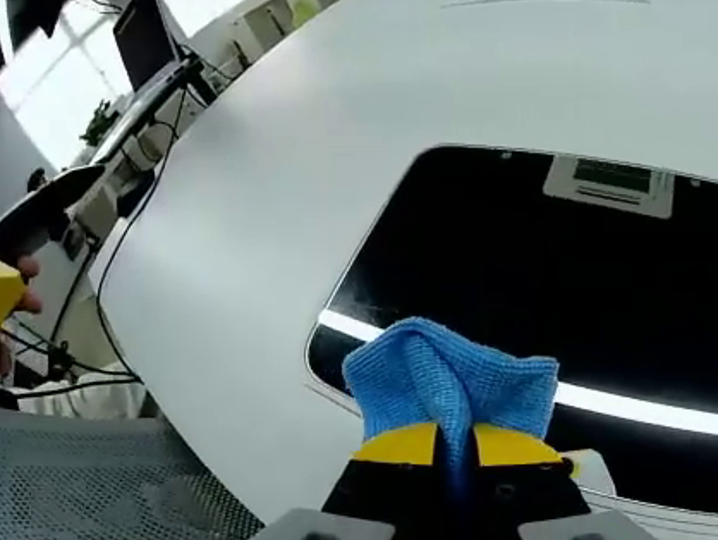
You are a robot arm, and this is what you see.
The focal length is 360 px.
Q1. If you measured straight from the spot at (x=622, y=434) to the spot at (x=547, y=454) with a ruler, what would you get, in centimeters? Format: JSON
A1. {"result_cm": 4.6}

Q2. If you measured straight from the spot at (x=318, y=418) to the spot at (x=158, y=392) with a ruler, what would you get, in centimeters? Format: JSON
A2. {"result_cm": 15.9}

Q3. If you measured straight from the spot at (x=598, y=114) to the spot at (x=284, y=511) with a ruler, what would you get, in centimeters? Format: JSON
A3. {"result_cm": 29.2}

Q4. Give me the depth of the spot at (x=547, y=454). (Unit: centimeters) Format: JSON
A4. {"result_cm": 7.8}

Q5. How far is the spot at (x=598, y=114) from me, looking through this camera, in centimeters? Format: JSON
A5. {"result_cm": 17.9}

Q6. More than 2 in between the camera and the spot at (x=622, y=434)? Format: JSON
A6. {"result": true}

